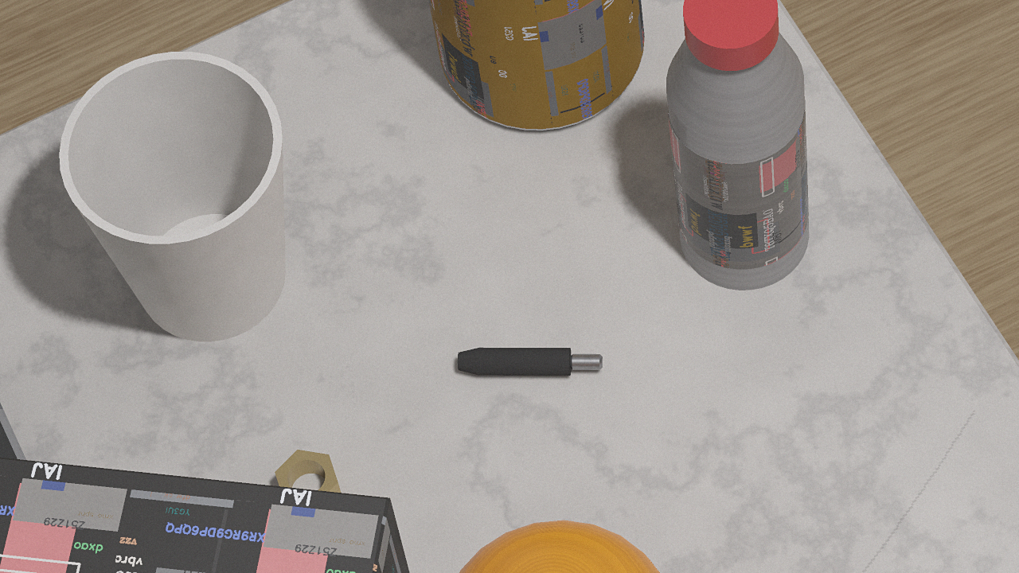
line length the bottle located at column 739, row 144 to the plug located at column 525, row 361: 0.4 feet
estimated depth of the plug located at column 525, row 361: 4.2 feet
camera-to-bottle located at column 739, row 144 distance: 4.0 feet
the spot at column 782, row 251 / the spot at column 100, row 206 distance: 0.8 feet
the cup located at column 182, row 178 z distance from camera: 4.3 feet
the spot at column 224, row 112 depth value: 4.2 feet
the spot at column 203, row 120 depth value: 4.2 feet
